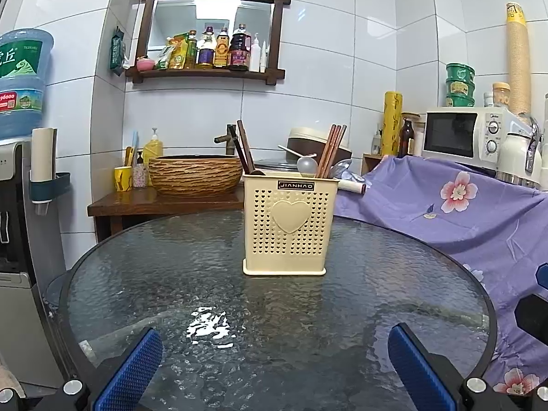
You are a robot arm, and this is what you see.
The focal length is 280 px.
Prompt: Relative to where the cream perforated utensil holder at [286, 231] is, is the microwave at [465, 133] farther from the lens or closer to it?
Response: farther

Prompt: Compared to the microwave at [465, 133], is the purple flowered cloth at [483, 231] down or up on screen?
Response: down

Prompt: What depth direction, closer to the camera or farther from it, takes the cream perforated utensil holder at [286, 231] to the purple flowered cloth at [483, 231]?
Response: farther

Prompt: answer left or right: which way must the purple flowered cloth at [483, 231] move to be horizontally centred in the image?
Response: left

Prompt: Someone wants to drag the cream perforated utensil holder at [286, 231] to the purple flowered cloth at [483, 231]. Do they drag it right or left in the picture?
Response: right

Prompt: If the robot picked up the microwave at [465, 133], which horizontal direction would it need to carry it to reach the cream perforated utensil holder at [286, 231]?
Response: left

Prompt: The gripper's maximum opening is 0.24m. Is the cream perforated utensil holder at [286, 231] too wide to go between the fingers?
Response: nope

